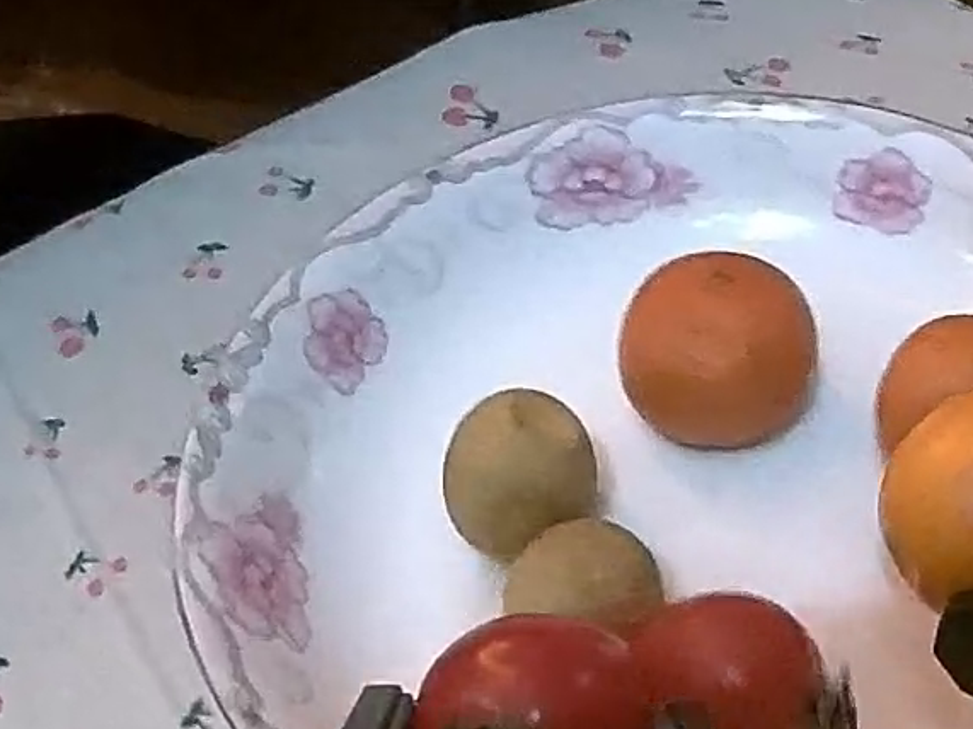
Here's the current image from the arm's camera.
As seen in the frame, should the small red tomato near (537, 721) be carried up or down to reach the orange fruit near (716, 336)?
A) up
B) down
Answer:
A)
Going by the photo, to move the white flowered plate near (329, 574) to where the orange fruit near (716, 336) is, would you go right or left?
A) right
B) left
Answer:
A)
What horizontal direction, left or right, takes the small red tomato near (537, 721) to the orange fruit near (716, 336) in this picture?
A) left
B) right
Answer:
B)
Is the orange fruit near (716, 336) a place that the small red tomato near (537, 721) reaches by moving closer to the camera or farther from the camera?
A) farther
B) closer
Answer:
A)
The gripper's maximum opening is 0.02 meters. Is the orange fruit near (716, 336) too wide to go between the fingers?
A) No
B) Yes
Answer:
B)
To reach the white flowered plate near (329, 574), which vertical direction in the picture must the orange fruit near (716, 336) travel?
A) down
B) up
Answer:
A)
